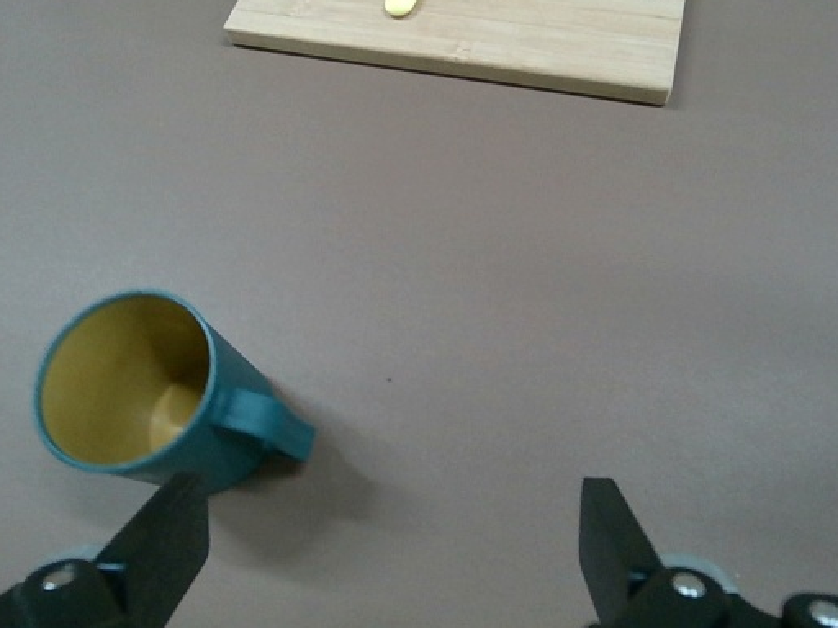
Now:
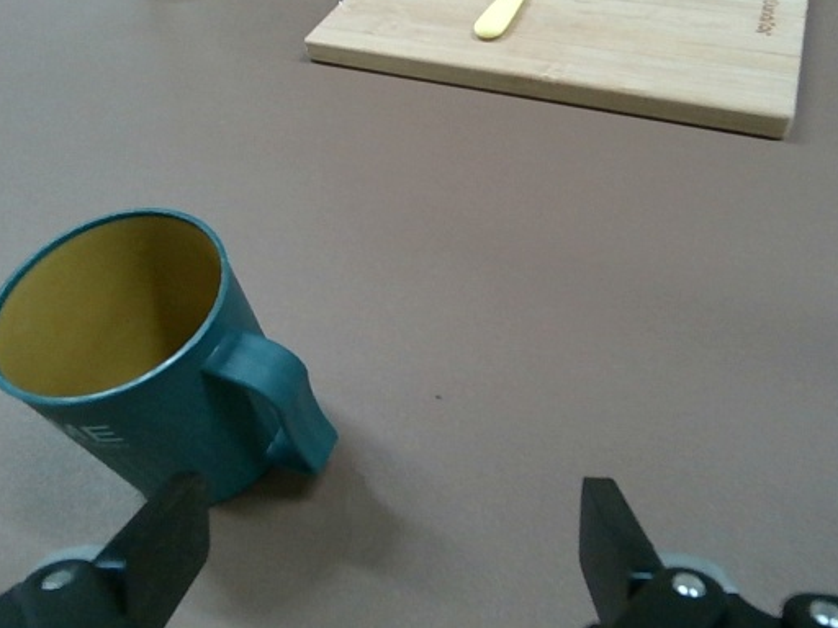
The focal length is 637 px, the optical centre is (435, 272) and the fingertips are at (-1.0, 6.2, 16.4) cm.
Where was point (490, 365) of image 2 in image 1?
[428, 348]
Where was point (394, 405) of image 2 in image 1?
[353, 389]
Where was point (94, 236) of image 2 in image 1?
[96, 316]
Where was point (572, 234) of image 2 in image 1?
[488, 218]
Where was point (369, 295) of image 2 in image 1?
[320, 293]
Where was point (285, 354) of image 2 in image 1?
[270, 401]
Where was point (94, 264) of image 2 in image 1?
[100, 334]
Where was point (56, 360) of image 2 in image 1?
[87, 408]
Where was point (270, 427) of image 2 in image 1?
[265, 443]
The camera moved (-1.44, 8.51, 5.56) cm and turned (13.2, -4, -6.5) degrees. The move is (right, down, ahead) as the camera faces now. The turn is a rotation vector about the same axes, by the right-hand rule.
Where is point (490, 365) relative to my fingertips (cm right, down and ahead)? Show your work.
Same point in image 1: (428, 348)
Lens distortion: small
Corrected for the turn = (428, 348) rotated by (-13.2, 4, 6.5) degrees = (456, 505)
Disparity in y = 505 - 365 = 140 px
Pixels from centre = 505 - 272 = 233 px
Depth = (focal length * move down - pixels from centre * move ahead) / disparity = (637 * 8.51 - 233 * 5.56) / 140 = (5420.87 - 1295.48) / 140 = 4125.39 / 140 = 29.5 cm
Right of the camera = (x - centre x) * depth / focal length = (490 - 435) * 29.5 / 637 = 2.5 cm
Down from the camera = (y - centre y) * depth / focal length = (365 - 272) * 29.5 / 637 = 4.3 cm
Offset = (right, down, depth) - fingertips = (2.5, 4.3, 29.5) - (-1.0, 6.2, 16.4) = (3.5, -1.9, 13.1) cm
Between the fingers? no
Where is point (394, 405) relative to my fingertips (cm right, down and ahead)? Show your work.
Same point in image 1: (353, 389)
Lens distortion: small
Corrected for the turn = (353, 389) rotated by (-13.2, 4, 6.5) degrees = (372, 540)
Disparity in y = 540 - 405 = 135 px
Pixels from centre = 540 - 272 = 268 px
Depth = (focal length * move down - pixels from centre * move ahead) / disparity = (637 * 8.51 - 268 * 5.56) / 135 = (5420.87 - 1490.08) / 135 = 3930.79 / 135 = 29.1 cm
Right of the camera = (x - centre x) * depth / focal length = (394 - 435) * 29.1 / 637 = -1.9 cm
Down from the camera = (y - centre y) * depth / focal length = (405 - 272) * 29.1 / 637 = 6.1 cm
Offset = (right, down, depth) - fingertips = (-1.9, 6.1, 29.1) - (-1.0, 6.2, 16.4) = (-0.9, -0.1, 12.7) cm
Between the fingers? no
